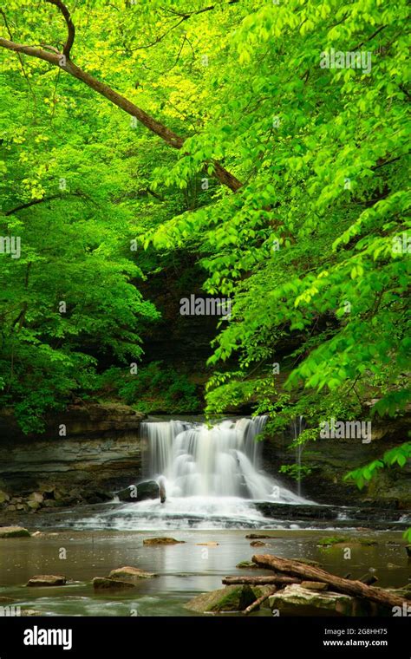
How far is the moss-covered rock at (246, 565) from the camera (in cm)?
1221.1
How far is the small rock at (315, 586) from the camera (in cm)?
935.9
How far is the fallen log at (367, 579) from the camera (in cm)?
971.1
